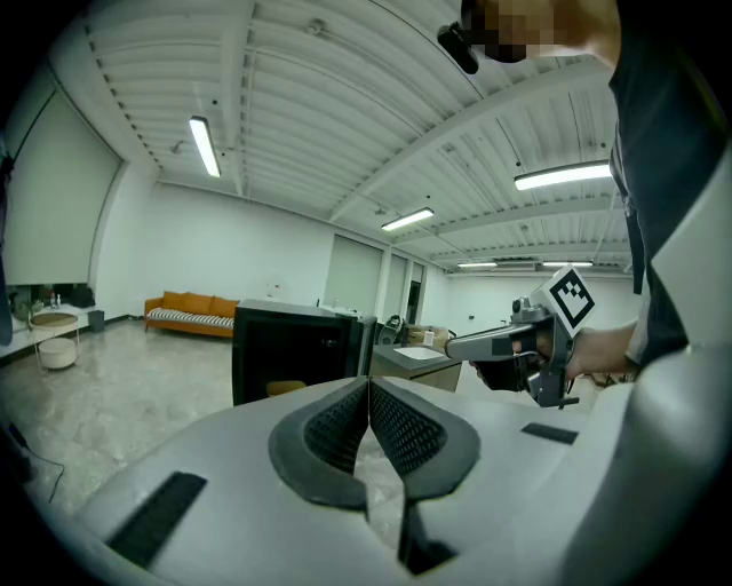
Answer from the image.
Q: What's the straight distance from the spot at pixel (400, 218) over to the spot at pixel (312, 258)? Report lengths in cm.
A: 212.2 cm
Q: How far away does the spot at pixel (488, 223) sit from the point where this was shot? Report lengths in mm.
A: 2774 mm
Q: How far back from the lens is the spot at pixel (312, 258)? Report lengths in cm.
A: 383.6 cm
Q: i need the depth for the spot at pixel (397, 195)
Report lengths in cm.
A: 281.2 cm
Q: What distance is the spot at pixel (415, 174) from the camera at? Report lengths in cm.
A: 221.6 cm
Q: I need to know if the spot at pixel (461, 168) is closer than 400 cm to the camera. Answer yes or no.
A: yes
